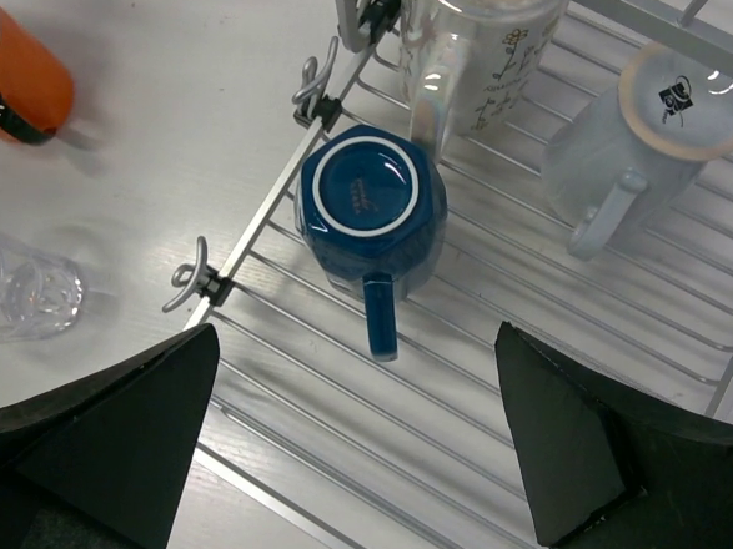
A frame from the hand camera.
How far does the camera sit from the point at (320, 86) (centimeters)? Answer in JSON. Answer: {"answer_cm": 29.6}
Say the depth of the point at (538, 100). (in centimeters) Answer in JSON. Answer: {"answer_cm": 38.1}
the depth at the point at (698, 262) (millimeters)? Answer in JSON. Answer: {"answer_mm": 355}
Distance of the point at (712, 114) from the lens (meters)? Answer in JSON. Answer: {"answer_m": 0.234}
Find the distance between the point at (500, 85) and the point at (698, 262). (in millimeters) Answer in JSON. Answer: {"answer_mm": 209}
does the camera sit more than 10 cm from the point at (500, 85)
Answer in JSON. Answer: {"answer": true}
